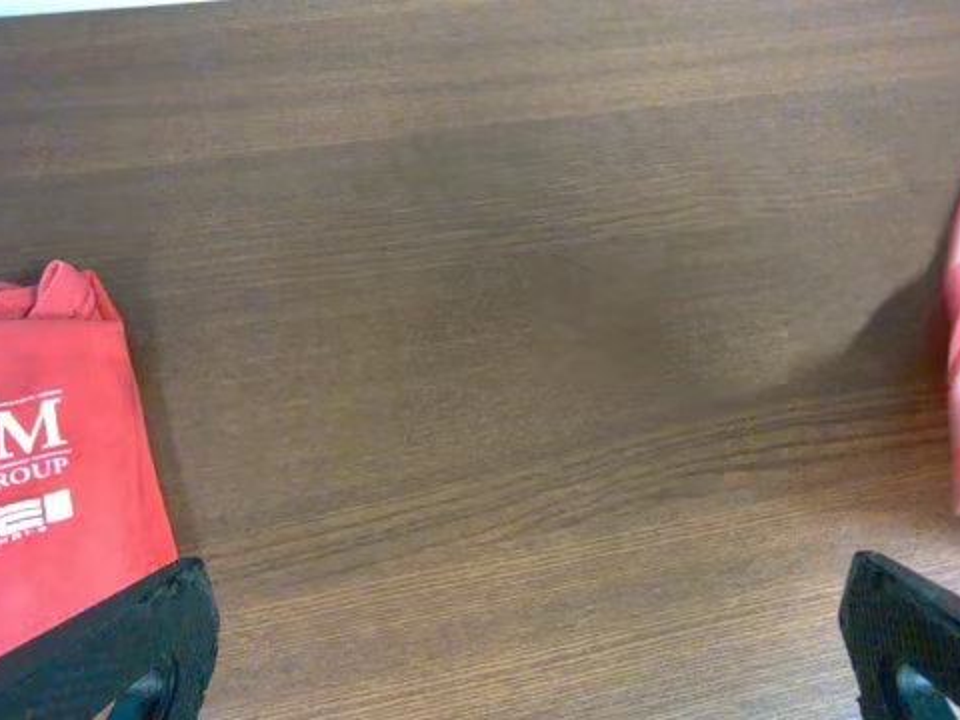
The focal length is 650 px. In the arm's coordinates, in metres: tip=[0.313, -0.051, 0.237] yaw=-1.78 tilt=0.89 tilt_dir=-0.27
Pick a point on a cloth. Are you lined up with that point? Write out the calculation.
Cloth: at (33, 531)
Where the gripper would land if it went straight down: (495, 637)
Offset right in the picture ~ -0.217 m
Offset up in the picture ~ 0.042 m
Picture right, in the arm's axes = (cos(yaw), sin(yaw)) = (cos(-1.78), sin(-1.78)) = (-0.208, -0.978)
Picture up, in the arm's axes = (-sin(yaw), cos(yaw)) = (0.978, -0.208)
Move = offset right * picture right + offset up * picture up = -0.217 * (-0.208, -0.978) + 0.042 * (0.978, -0.208) = (0.086, 0.203) m
Target = tip + move = (0.313, -0.051) + (0.086, 0.203) = (0.399, 0.152) m
Distance to move = sqrt(0.086**2 + 0.203**2) = 0.220 m
Lined up (within 0.02 m)? 0.220 >= 0.02, so no
